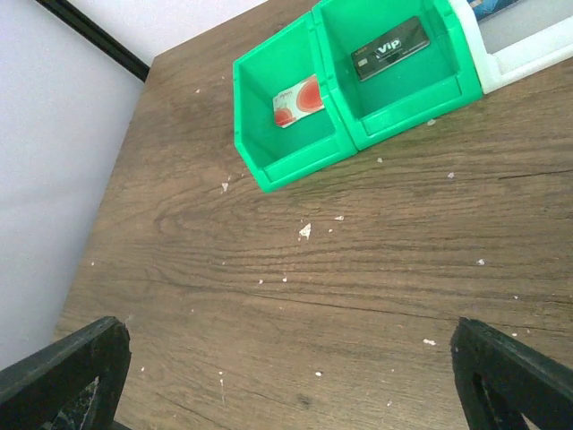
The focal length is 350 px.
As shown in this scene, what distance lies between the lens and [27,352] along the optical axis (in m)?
0.639

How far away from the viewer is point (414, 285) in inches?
12.11

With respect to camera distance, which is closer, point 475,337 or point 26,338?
point 475,337

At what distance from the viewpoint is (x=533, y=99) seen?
0.307m

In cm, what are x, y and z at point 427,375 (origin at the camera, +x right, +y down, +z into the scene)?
(11.4, 12.9, 27.7)

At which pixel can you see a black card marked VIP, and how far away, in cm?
(390, 48), 41.3 cm

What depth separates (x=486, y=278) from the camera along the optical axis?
27.8 centimetres

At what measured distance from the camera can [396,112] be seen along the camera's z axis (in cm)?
33.1

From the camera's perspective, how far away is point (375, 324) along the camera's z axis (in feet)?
1.031

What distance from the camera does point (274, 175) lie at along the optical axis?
15.67 inches

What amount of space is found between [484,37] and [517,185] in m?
0.169

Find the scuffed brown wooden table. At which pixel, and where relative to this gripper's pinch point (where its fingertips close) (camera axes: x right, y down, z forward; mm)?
(358, 269), offset (71, 19, 247)

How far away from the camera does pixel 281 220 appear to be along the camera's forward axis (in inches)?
16.51

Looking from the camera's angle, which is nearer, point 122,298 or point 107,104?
point 122,298

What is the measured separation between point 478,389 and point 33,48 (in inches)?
34.59

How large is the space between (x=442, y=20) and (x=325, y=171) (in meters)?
0.184

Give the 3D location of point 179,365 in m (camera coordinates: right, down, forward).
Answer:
(-0.129, 0.184, 0.427)

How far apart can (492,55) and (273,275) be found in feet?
0.968

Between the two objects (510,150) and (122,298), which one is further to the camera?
(122,298)
